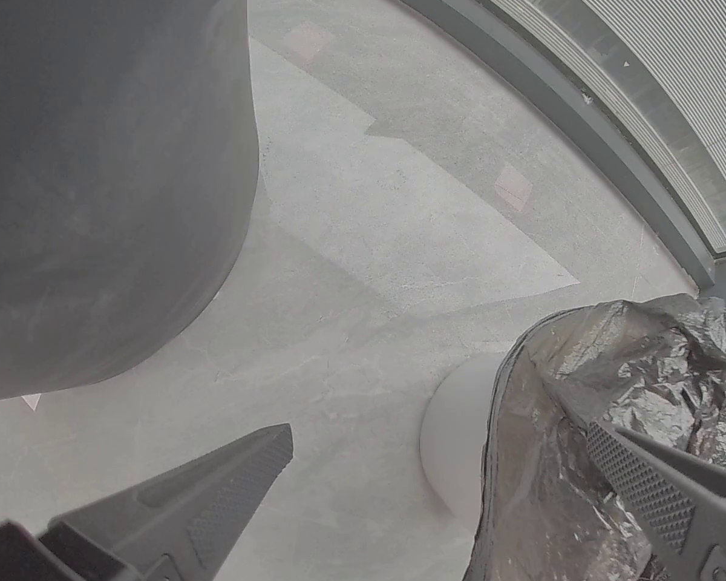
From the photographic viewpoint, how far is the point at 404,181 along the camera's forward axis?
342 millimetres

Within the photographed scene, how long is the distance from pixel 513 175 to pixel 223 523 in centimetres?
44.8

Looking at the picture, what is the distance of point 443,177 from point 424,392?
0.25m

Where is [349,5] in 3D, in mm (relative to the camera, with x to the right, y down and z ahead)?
(-42, -418, 369)

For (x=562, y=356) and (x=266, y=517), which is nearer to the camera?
(x=562, y=356)

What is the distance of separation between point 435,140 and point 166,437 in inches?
16.89

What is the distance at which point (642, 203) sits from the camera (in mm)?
421

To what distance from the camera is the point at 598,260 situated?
39.6cm

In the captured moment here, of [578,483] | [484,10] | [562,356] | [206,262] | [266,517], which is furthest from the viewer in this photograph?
[484,10]

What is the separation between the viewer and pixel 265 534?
260 mm

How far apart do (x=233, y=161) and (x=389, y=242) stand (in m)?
0.19

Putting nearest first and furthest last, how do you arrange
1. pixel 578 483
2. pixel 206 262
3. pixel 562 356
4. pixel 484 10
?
pixel 578 483 → pixel 562 356 → pixel 206 262 → pixel 484 10

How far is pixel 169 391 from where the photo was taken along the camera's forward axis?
0.868 ft

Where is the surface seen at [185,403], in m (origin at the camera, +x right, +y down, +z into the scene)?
(-0.162, 0.100, 0.266)

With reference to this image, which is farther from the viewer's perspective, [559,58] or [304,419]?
[559,58]

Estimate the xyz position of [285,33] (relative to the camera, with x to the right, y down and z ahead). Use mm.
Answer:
(-118, -327, 339)

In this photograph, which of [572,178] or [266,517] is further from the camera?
[572,178]

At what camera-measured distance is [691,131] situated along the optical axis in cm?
30.5

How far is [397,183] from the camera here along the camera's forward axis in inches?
13.38

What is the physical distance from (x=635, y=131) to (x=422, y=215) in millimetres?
465

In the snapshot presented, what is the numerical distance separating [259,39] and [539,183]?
43.1 centimetres

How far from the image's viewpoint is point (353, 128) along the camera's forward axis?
338mm

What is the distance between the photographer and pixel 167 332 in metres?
0.22
